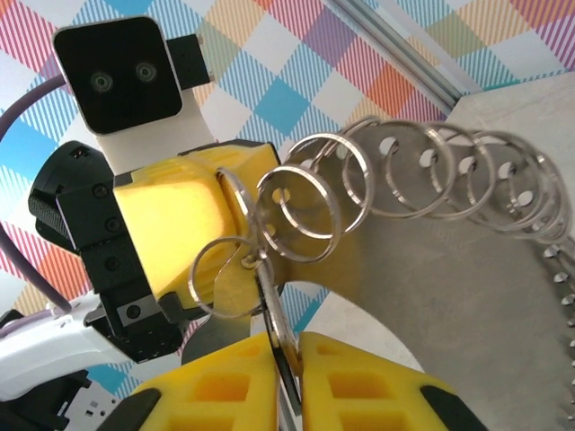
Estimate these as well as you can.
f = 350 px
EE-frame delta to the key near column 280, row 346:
0.2 centimeters to the left / 1.3 centimeters up / 1.1 centimeters back.
